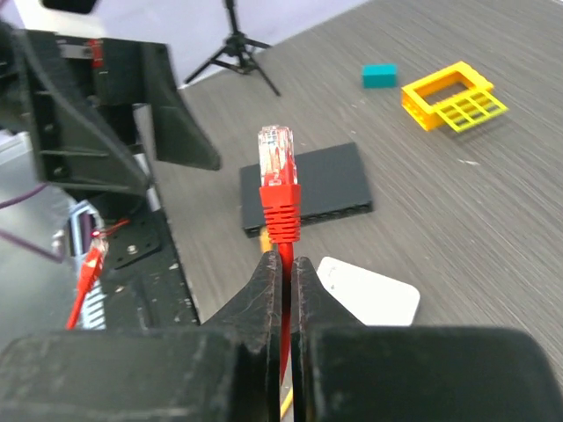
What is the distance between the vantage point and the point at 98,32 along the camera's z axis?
0.973 feet

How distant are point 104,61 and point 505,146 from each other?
0.45 meters

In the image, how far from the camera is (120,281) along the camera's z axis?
1.569ft

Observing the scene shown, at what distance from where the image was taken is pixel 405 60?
0.60 metres

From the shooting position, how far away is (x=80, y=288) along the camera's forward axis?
0.998 feet

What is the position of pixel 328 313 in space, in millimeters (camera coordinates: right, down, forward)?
(11, 23, 85)

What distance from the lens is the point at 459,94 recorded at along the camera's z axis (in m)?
0.49

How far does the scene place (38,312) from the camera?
0.48 meters

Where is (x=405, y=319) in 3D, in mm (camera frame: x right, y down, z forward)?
(115, 100, 345)

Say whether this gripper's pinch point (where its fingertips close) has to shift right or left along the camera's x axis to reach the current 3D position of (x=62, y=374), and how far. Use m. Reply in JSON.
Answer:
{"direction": "left", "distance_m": 0.022}

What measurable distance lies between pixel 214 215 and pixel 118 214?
0.13 m

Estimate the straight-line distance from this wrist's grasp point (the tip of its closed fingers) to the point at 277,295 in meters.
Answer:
0.05

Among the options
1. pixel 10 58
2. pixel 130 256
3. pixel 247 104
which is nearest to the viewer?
pixel 10 58

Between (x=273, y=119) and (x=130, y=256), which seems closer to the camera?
(x=130, y=256)

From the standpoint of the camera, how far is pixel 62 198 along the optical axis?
1.969ft

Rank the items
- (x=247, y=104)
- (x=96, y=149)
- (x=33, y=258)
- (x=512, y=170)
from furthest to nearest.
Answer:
(x=247, y=104)
(x=33, y=258)
(x=512, y=170)
(x=96, y=149)

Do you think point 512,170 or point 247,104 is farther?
point 247,104

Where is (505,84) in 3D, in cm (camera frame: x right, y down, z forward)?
(31.6, -17.8, 52.3)

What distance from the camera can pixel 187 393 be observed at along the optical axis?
0.03 m

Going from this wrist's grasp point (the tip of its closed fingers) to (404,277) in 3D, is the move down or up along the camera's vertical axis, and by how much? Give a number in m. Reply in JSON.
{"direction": "down", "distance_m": 0.051}

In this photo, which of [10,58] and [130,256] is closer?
[10,58]

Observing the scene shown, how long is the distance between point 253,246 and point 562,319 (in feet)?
1.07

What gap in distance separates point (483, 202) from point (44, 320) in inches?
21.40

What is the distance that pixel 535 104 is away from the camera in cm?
48.9

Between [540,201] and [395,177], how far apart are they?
0.16 meters

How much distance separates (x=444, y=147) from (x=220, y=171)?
0.31 meters

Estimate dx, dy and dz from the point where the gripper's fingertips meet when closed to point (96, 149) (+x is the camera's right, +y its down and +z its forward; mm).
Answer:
(-125, -61, 106)
